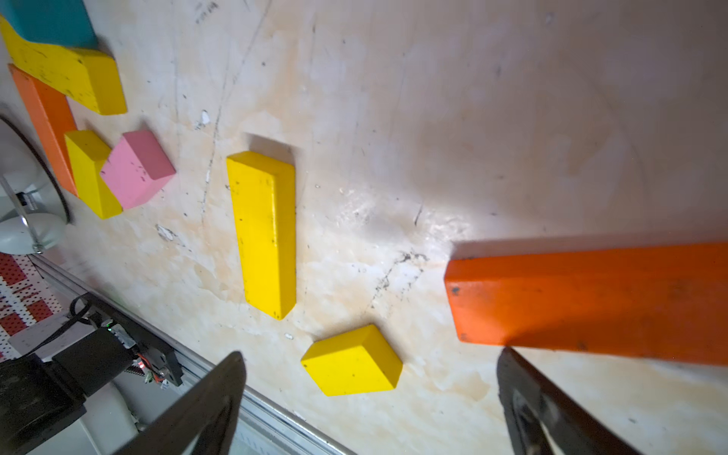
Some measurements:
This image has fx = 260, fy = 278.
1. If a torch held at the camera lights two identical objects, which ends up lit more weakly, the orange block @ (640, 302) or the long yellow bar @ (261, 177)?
the long yellow bar
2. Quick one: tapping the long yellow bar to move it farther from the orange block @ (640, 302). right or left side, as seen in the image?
right
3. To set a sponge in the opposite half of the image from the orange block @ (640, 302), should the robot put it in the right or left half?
left
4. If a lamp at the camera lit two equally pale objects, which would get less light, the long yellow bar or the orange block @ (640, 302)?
the long yellow bar
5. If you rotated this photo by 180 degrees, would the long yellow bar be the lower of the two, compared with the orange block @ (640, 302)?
yes
